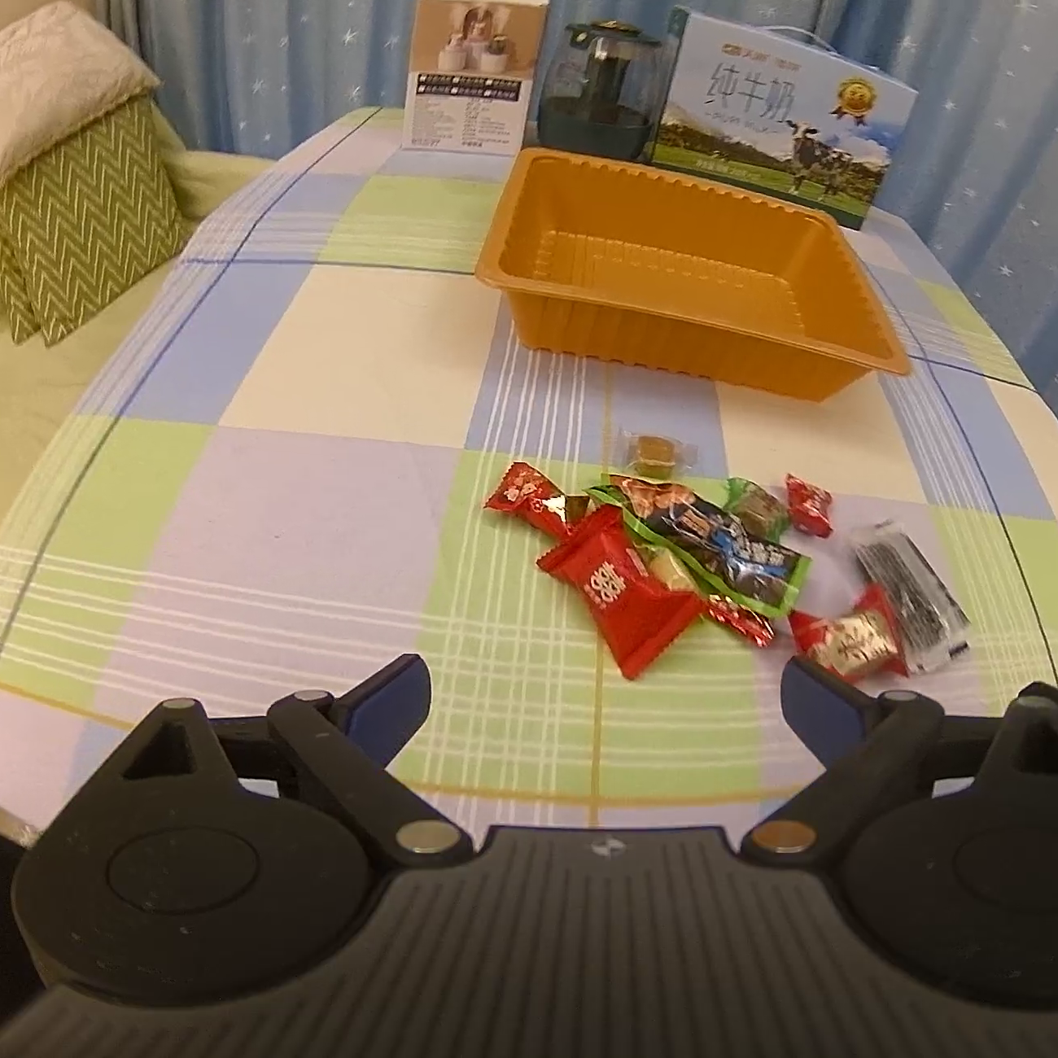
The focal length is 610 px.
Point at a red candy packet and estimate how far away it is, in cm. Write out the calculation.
Pixel: (638, 615)
Endpoints: (571, 535), (668, 644)
Size in the image = √((668 - 571)² + (644 - 535)²) = 146 px
Real size ≈ 6.5 cm
Depth = focal length × real size / size in the image = 610 × 6.5 / 146 = 27.2 cm
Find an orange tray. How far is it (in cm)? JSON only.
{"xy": [620, 262], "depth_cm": 46.2}
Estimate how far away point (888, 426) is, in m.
0.41
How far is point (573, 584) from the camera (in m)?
0.27
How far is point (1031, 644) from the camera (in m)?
0.31
